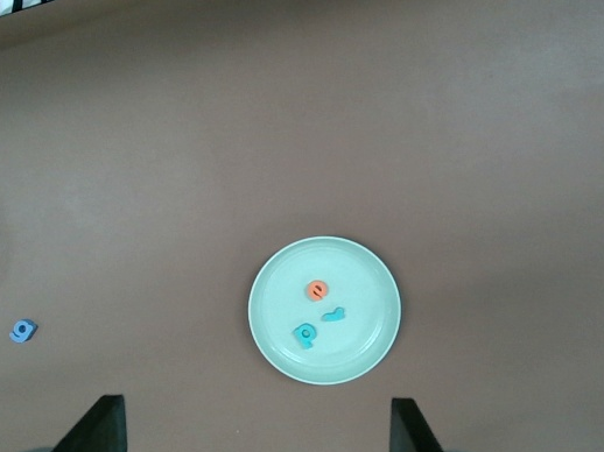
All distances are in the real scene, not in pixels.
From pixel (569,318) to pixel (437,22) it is 16.9 inches.
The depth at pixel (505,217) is 23.7 inches.
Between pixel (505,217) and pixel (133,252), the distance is 19.7 inches.
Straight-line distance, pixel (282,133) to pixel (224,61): 4.7 inches.
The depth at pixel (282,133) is 23.4 inches.
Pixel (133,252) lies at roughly 23.8 inches from the camera.
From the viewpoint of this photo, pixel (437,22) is 23.1 inches away.
